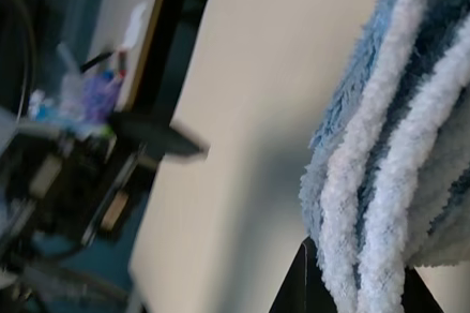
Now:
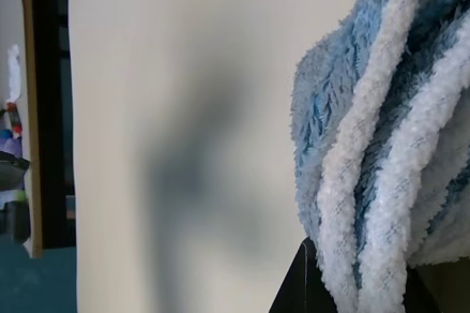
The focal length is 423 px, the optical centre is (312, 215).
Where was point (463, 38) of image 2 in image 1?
moved
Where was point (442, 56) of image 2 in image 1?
moved
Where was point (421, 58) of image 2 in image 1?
on the gripper
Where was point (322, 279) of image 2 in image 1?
on the gripper
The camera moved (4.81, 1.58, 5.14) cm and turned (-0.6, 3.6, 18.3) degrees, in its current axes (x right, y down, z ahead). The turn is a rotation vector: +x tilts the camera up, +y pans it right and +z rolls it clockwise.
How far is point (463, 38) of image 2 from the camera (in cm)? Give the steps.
Match in image 1: it moved, so can't triangulate
Depth ≈ 7.9 cm
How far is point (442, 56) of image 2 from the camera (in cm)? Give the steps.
Match in image 1: it moved, so can't triangulate
Depth ≈ 8.1 cm
